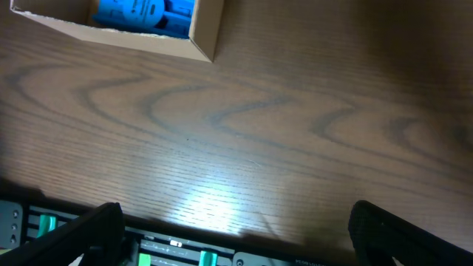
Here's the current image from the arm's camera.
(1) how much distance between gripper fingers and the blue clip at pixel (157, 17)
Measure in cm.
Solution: About 28.3cm.
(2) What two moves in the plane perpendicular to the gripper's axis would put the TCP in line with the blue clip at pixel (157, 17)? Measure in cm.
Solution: 9.7cm to the left; 7.8cm up.
